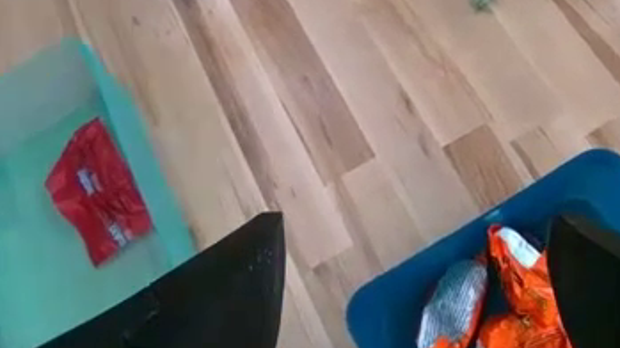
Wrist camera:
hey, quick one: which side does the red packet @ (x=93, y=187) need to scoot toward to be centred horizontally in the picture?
Right
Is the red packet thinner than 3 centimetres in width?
Nope
